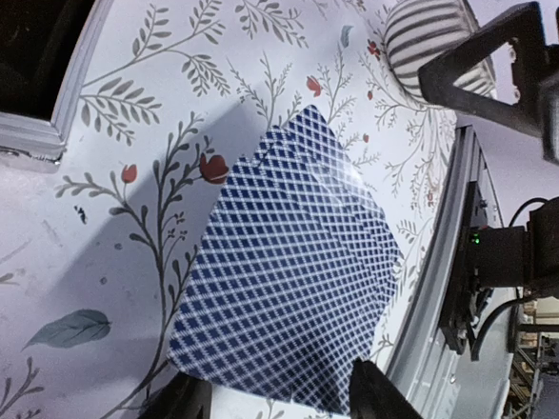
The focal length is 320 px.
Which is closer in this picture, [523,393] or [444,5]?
[444,5]

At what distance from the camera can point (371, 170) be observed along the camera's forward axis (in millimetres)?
192

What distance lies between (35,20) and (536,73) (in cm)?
20.3

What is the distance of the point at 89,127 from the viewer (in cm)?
8.8

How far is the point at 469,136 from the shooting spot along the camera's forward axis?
394 mm

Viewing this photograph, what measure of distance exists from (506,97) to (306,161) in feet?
1.312

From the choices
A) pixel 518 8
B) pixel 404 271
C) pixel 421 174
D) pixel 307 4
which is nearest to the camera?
pixel 518 8

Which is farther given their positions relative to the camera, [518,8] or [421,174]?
[421,174]

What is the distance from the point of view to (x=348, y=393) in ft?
0.317

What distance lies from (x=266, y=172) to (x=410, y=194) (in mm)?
163

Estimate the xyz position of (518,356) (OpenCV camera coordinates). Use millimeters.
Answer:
(2482, 1524, 2499)

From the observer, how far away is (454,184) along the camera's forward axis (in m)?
0.321

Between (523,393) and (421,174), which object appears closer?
(421,174)

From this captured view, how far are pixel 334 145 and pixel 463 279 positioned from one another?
224 millimetres

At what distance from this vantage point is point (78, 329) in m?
0.078

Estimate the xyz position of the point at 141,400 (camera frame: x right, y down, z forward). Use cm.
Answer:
(-4.5, 6.2, 8.6)

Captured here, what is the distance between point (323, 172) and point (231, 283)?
0.176 feet

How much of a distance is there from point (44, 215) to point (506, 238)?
1.110 ft

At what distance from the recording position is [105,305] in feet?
0.278

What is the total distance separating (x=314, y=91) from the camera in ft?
0.538

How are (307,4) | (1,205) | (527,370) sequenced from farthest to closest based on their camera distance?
(527,370)
(307,4)
(1,205)

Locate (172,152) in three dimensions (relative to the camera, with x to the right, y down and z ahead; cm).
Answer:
(-3.7, -2.0, 10.7)

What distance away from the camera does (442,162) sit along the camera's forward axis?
287 millimetres
